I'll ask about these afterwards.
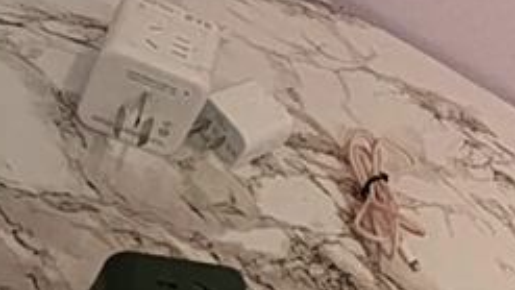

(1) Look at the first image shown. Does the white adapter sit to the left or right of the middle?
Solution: left
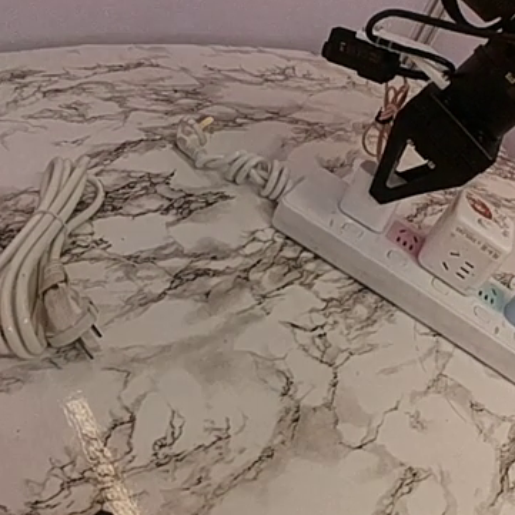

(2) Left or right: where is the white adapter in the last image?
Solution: right
